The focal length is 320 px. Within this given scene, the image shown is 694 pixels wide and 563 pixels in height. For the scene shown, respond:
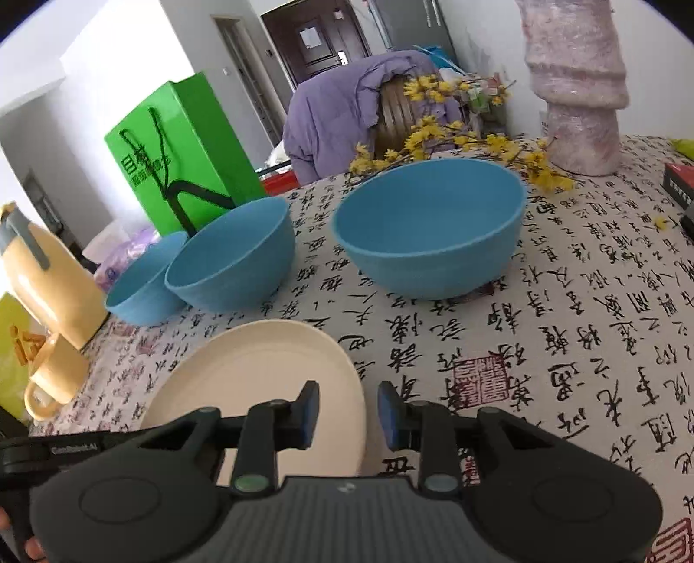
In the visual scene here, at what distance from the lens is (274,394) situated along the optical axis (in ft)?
0.721

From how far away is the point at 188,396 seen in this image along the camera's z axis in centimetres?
23.9

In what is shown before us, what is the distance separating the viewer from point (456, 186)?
0.825ft

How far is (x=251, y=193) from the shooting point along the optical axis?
0.455 meters

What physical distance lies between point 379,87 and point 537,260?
84.4 centimetres

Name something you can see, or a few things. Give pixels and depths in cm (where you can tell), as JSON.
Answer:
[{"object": "yellow jug", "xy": [44, 277]}, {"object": "green bag", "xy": [173, 156], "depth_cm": 36.1}, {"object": "pink vase", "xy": [577, 87], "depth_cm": 21.3}]

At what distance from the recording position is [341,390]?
0.195m

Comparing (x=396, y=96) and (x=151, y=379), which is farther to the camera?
(x=396, y=96)

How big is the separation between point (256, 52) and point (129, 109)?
69.69 inches

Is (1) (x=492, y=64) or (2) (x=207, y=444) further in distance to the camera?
(1) (x=492, y=64)

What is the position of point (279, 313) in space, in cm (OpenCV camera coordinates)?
(-6.3, 0.0, 29.4)

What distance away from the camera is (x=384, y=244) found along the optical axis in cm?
27.0

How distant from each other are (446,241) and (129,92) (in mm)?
3111

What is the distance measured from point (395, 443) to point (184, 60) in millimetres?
2857

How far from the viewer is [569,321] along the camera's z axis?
0.596 ft

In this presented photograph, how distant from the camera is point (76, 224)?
2.849m

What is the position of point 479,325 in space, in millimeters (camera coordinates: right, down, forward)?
(90, 9, 208)

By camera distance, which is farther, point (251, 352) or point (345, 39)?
point (345, 39)
